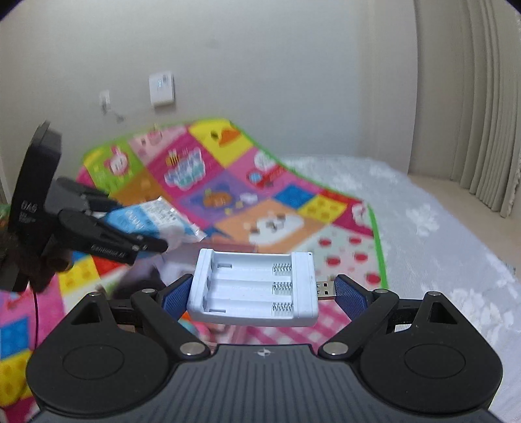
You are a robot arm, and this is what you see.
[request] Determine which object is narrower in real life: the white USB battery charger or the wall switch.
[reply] the white USB battery charger
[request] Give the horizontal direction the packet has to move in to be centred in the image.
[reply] right
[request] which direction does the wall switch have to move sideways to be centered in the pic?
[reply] right
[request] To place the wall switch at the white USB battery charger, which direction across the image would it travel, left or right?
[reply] right
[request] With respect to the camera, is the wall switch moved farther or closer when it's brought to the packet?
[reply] closer
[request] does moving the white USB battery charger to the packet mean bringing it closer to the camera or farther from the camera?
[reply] farther
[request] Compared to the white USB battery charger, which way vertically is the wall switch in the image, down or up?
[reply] up
